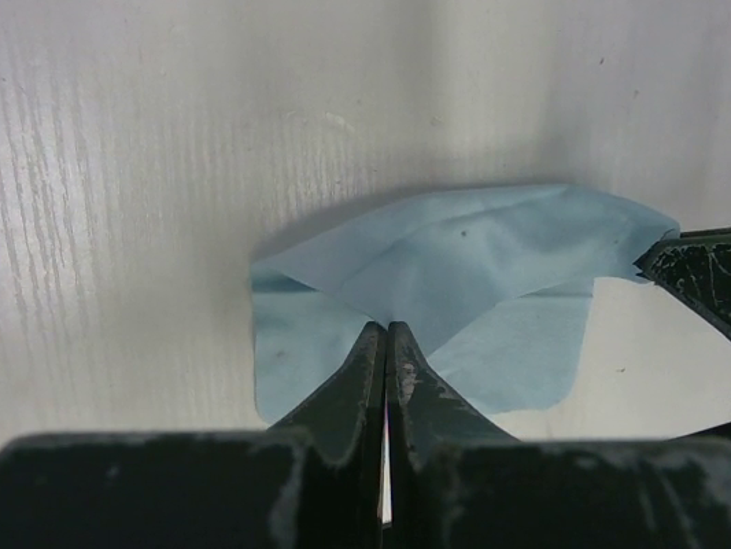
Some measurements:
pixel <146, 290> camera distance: 0.16 m
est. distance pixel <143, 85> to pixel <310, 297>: 0.08 m
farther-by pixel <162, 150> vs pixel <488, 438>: 0.08 m
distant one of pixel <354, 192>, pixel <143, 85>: pixel <354, 192>
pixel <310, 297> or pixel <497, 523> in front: pixel <497, 523>
